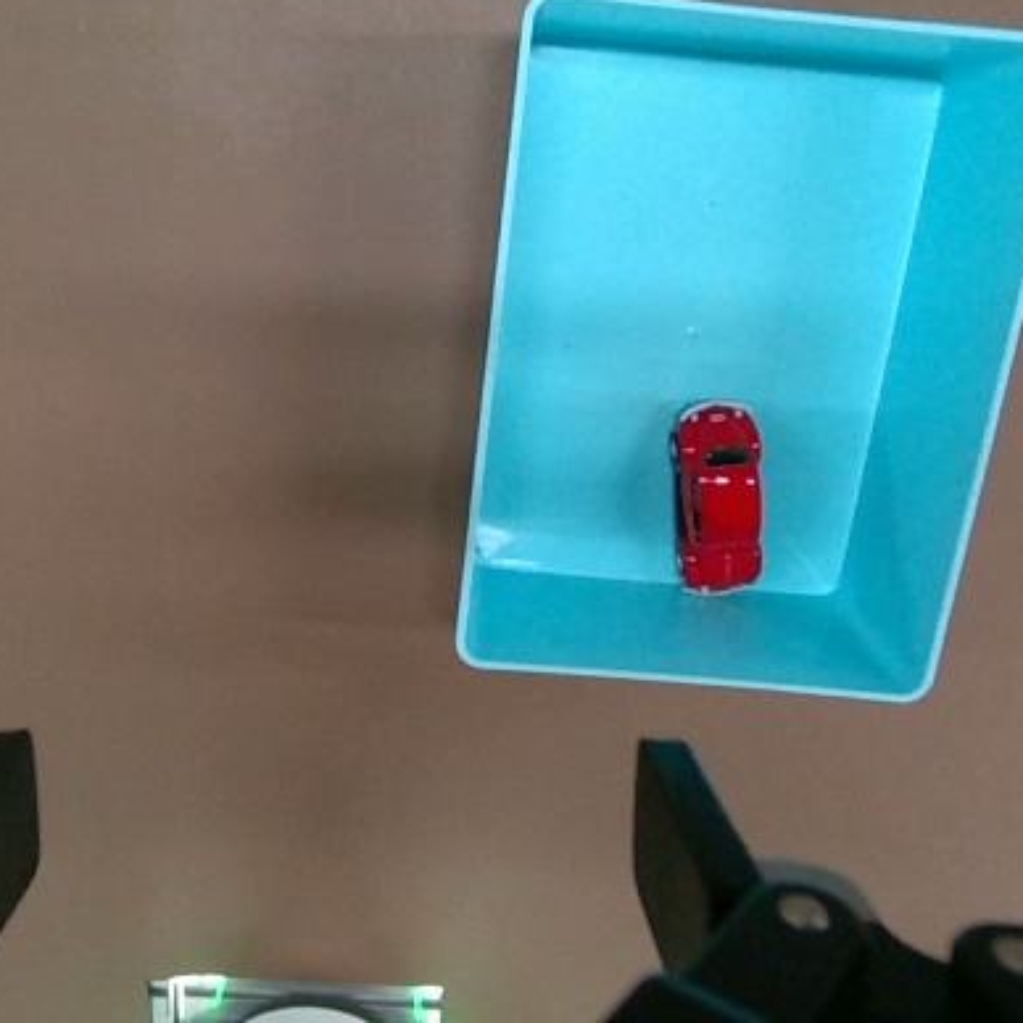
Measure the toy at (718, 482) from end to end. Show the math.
Real size ≈ 10.6 cm
Endpoints: (715, 403), (724, 590)
Size in pixels = √((724 - 715)² + (590 - 403)²) = 187 px
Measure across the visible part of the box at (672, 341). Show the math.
Real size ≈ 25.4 cm
Endpoints: (491, 321), (1005, 378)
Size in pixels = √((1005 - 491)² + (378 - 321)²) = 517 px
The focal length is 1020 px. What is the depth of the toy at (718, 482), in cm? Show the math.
Distance = focal length × real size / size in pixels = 1020 × 10.6 / 187 = 57.8 cm
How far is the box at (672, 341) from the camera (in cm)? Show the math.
Distance = focal length × real size / size in pixels = 1020 × 25.4 / 517 = 50.1 cm
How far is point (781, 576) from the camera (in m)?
0.602
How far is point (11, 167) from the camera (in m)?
0.550
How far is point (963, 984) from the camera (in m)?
0.096
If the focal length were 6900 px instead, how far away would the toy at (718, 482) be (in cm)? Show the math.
Distance = focal length × real size / size in pixels = 6900 × 10.6 / 187 = 391.1 cm
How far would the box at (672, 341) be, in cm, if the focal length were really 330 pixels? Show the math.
Distance = focal length × real size / size in pixels = 330 × 25.4 / 517 = 16.2 cm
